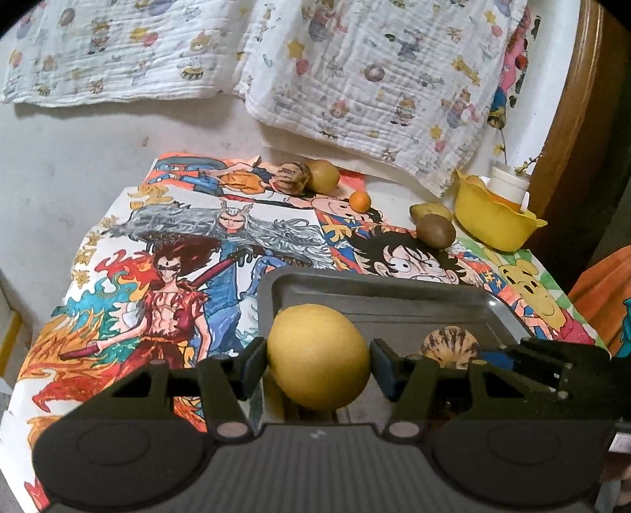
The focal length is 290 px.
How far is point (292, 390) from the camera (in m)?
0.124
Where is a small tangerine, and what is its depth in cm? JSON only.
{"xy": [360, 201], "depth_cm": 43.6}
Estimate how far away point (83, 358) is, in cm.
13.9
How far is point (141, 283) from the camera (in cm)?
20.0
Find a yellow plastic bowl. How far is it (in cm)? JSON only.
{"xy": [493, 225], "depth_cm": 46.6}
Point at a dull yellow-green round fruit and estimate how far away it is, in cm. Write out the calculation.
Location: (323, 175)
Edges: (322, 194), (323, 159)
Apparent size = sqrt((323 - 322)^2 + (194 - 159)^2) = 35 px
True size ≈ 5.7 cm
Distance = focal length * true size / apparent size = 290 * 5.7 / 35 = 47.2 cm
